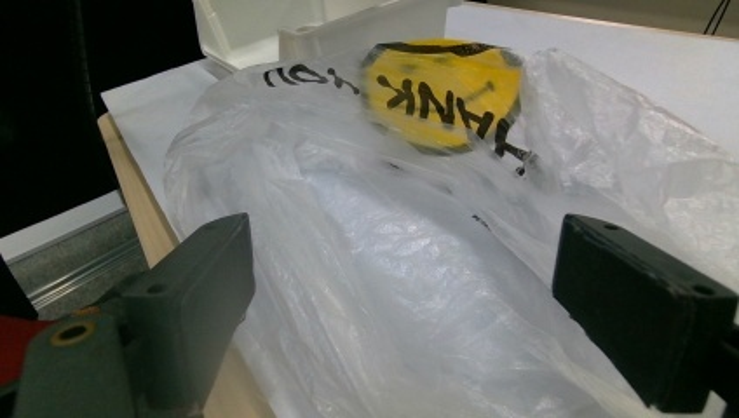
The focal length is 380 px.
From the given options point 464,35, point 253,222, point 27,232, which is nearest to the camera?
point 253,222

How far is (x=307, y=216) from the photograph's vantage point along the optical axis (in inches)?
9.80

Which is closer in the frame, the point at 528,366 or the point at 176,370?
the point at 176,370

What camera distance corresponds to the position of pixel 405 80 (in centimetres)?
21.3

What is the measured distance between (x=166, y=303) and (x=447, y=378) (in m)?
0.14

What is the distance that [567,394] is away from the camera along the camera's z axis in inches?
6.04

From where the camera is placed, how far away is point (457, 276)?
0.666 feet

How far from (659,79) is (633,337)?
1.140 feet

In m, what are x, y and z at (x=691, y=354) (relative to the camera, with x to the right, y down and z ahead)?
(0.058, 0.027, 0.068)

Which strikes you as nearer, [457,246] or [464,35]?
[457,246]

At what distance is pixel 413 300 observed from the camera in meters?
0.20

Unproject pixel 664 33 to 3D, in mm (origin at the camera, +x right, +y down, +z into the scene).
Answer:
(308, -182, 392)

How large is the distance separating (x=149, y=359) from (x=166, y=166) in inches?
12.07

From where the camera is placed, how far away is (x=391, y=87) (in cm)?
22.0

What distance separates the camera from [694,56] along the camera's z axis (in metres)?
0.35

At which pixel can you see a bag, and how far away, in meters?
(347, 195), 0.256 meters

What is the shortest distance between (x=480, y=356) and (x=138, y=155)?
0.34 meters

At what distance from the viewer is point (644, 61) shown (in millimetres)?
355
